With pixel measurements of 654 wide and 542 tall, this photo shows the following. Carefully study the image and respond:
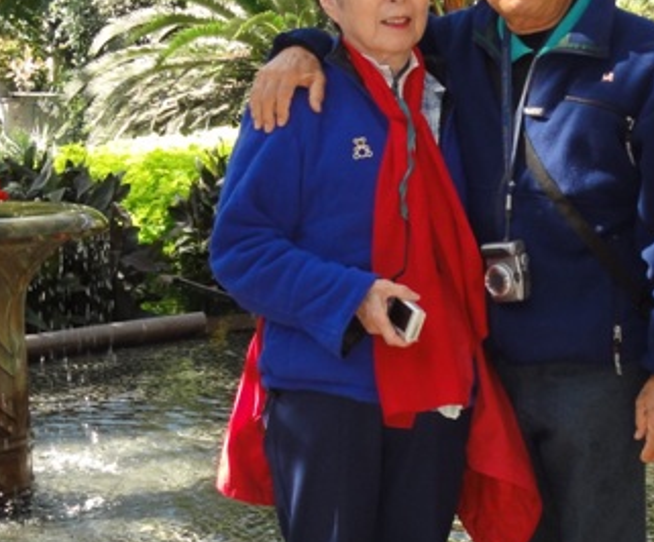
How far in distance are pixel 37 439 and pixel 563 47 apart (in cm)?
385

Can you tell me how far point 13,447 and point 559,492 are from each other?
2742 millimetres

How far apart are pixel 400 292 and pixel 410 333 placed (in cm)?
8

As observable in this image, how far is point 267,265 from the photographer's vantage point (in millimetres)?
2531

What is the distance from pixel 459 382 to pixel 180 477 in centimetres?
283

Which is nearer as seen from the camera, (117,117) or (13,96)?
(117,117)

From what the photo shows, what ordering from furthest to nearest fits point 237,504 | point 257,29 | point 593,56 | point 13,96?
point 13,96 → point 257,29 → point 237,504 → point 593,56

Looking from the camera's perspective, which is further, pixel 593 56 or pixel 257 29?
pixel 257 29

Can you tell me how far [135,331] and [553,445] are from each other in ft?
17.4

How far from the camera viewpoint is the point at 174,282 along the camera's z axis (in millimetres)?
8657

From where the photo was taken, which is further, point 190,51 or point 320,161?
point 190,51

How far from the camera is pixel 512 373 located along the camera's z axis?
103 inches

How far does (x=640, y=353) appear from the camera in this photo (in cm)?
252

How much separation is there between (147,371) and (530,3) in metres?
4.87

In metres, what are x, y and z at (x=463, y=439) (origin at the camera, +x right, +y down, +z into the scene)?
(0.25, 0.31, 2.67)

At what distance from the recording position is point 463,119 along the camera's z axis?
2.67 m

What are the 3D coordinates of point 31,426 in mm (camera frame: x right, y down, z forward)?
(-1088, 579, 5520)

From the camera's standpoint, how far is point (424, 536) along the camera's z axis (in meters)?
2.69

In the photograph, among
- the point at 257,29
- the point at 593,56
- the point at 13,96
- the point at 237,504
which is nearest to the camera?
the point at 593,56

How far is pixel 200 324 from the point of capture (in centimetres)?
809

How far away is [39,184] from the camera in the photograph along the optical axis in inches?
313

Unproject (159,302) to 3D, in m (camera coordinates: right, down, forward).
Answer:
(-0.96, 0.19, 8.60)

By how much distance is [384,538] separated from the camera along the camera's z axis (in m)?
2.71
